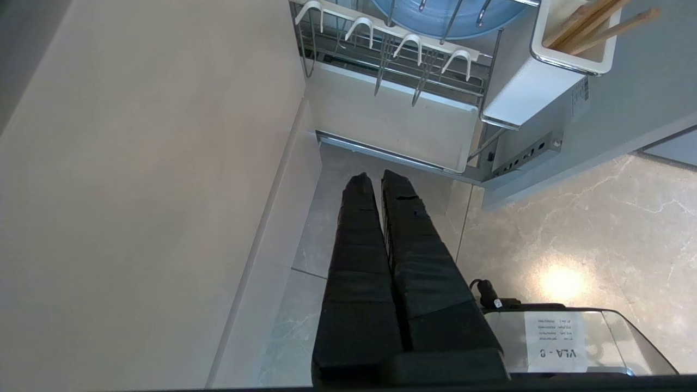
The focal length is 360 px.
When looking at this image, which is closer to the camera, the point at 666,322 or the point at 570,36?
the point at 570,36

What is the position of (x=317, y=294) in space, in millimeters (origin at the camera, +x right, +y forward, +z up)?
(-75, 864, -230)

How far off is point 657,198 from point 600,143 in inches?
28.27

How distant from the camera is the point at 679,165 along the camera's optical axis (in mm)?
911

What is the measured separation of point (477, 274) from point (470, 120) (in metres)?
0.386

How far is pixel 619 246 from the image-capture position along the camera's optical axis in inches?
35.23

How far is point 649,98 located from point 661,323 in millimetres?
816

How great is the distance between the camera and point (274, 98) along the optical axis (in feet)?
1.172

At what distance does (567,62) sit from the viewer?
32.8 cm

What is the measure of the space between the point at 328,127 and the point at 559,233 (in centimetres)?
64.7

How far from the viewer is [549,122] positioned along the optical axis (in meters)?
0.552

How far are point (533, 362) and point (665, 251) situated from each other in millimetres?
615

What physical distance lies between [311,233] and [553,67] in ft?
2.111

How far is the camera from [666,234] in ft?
2.960

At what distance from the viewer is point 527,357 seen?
1.902ft

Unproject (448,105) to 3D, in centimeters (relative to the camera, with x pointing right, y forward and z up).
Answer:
(20.5, 72.4, 19.4)

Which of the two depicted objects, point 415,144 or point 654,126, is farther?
point 415,144

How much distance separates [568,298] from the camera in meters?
0.874

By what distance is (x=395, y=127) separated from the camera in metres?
0.719

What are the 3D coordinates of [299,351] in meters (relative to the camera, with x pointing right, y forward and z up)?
(-0.118, 0.840, -0.361)
